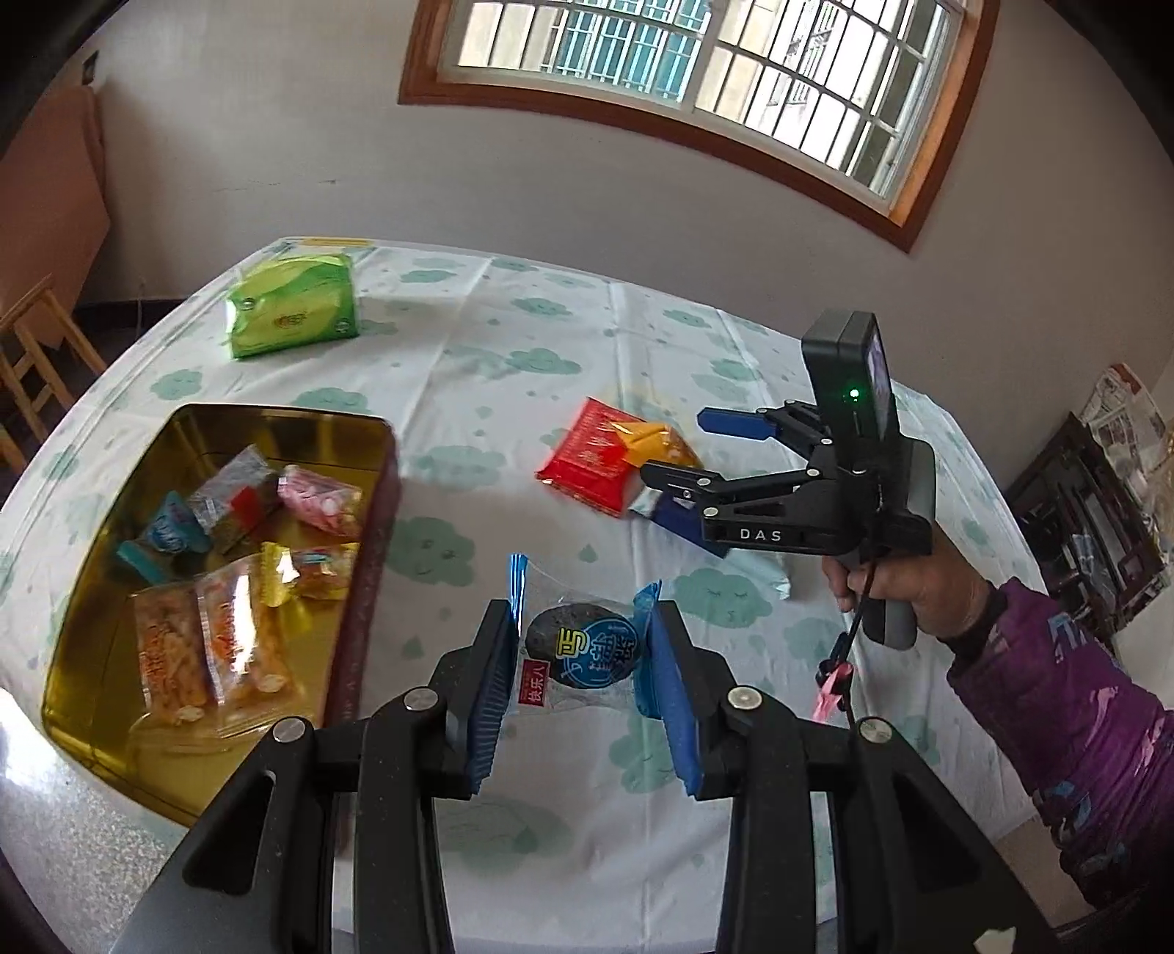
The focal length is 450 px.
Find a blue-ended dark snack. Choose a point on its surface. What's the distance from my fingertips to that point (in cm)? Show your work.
Where the fingertips would meet: at (583, 617), depth ≈ 13.1 cm
Blue-ended dark snack: at (588, 643), depth ≈ 11.5 cm
Ahead = object depth - fingertip depth = 11.5 - 13.1 = -1.6 cm
Right of the fingertips ≈ 0.1 cm
Down from the fingertips ≈ 0.3 cm
Straight-line distance = sqrt(ahead^2 + right^2 + down^2) = sqrt((-1.6)^2 + 0.1^2 + 0.3^2) = 1.6 cm
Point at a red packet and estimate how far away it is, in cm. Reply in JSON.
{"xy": [588, 468], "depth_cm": 31.2}
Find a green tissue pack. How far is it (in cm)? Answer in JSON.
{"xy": [299, 299], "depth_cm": 32.4}
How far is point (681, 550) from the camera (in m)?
0.303
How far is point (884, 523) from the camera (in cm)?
18.2
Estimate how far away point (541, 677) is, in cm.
11.6
